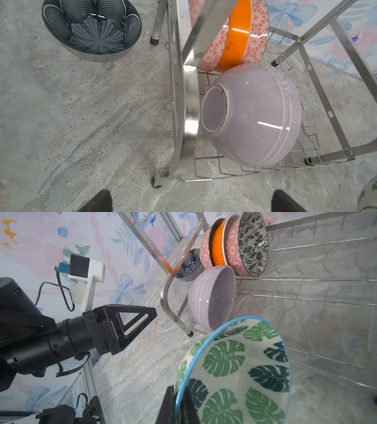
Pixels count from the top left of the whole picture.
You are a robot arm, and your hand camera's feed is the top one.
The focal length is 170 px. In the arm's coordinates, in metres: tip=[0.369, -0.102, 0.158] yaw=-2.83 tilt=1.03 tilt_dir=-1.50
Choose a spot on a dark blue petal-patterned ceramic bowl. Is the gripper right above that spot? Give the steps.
Dark blue petal-patterned ceramic bowl: at (91, 22)
Spot straight below the gripper: (149, 202)
Error right in the picture ~ -0.120 m
Error up in the picture ~ 0.230 m
Picture right, in the arm's axes = (cos(yaw), sin(yaw)) = (cos(-2.83), sin(-2.83)) = (-0.952, -0.307)
Picture up, in the arm's axes = (-sin(yaw), cos(yaw)) = (0.307, -0.952)
Move = error right * picture right + error up * picture up = -0.120 * (-0.952, -0.307) + 0.230 * (0.307, -0.952) = (0.185, -0.182) m
New position = tip + move = (0.369, -0.102) + (0.185, -0.182) = (0.554, -0.284) m
Distance to move = sqrt(0.185**2 + (-0.182)**2) = 0.260 m
Lined up (within 0.02 m)? 0.260 >= 0.02, so no
